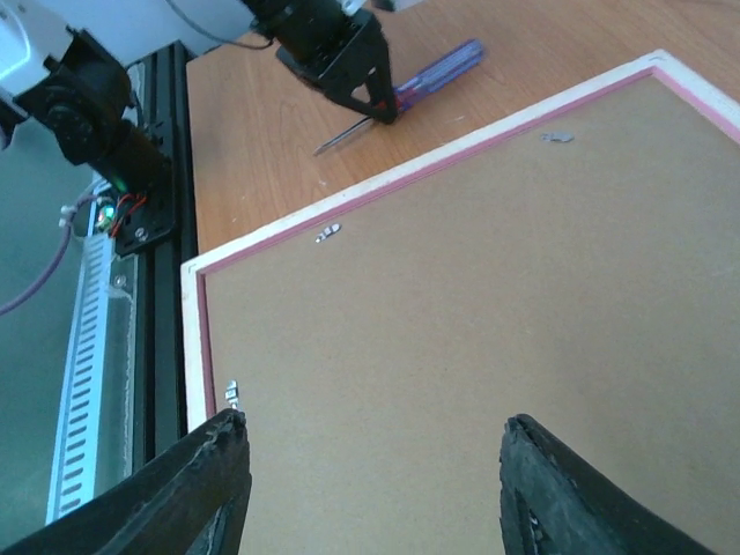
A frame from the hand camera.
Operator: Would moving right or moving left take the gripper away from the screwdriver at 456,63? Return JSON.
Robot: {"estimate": "left"}
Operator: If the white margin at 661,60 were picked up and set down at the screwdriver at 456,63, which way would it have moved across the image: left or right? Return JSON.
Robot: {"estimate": "left"}
